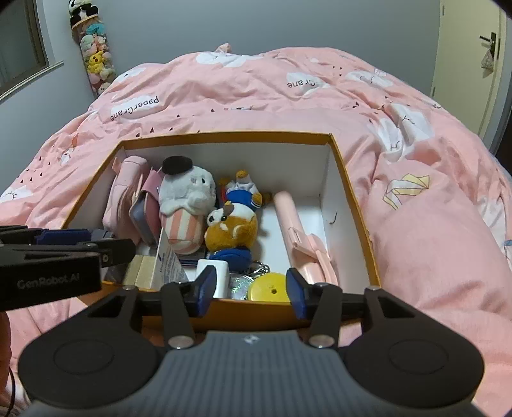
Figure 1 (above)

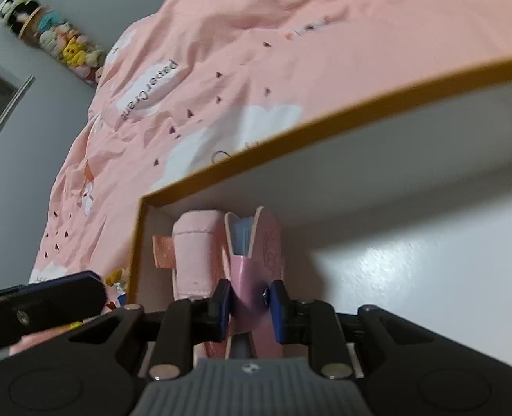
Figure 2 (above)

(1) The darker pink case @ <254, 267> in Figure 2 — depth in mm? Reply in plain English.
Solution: Along the camera's viewing axis, the darker pink case @ <254, 267> in Figure 2 is 139 millimetres out.
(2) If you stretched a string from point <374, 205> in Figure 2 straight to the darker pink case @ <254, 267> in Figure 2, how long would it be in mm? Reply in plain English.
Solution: Taking depth into account, point <374, 205> in Figure 2 and the darker pink case @ <254, 267> in Figure 2 are 127 millimetres apart.
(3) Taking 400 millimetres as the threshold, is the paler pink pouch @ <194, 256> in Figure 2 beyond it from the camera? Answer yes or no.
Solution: no
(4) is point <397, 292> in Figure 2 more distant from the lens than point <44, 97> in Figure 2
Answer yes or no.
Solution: no
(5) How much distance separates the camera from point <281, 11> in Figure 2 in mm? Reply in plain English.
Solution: The photo places point <281, 11> in Figure 2 at a depth of 437 millimetres.
